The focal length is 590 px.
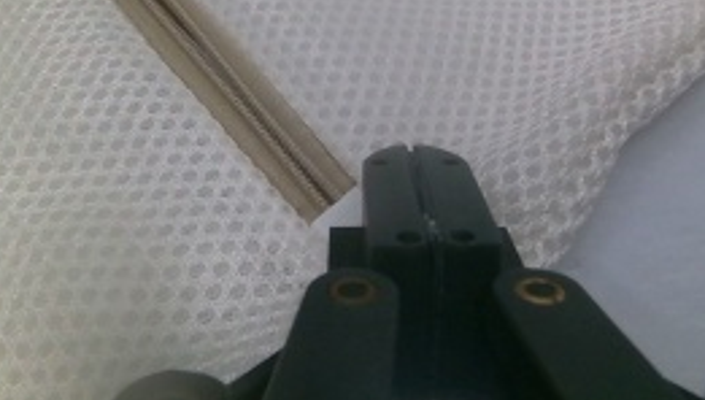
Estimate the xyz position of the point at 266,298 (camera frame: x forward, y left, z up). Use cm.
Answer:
(8.7, 1.3, -1.4)

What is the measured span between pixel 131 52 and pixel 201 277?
48 millimetres

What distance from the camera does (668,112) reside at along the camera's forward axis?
0.116 m

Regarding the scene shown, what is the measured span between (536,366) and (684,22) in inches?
3.54

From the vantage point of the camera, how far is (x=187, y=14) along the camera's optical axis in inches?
5.36

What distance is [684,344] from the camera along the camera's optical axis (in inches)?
4.19

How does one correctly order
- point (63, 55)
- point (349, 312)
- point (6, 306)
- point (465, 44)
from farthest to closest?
point (465, 44) > point (63, 55) > point (6, 306) > point (349, 312)

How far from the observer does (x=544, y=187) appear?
0.331ft

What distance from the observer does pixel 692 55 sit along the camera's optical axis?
113 millimetres

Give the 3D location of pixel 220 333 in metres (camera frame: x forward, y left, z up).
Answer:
(0.086, 0.019, -0.019)

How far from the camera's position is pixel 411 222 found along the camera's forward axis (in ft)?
0.253

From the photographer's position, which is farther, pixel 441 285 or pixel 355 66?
pixel 355 66

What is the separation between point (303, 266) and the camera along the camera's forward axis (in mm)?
89

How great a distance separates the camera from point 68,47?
109 mm

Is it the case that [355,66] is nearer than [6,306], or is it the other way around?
[6,306]

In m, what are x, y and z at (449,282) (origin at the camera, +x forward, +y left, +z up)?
(0.074, -0.012, -0.010)

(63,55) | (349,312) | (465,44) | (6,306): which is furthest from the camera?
(465,44)

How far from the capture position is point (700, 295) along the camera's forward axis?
0.110 meters

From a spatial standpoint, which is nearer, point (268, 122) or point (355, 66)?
point (268, 122)

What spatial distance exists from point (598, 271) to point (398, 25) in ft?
0.228

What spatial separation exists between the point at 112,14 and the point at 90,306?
61 millimetres

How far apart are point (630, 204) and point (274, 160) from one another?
0.240ft
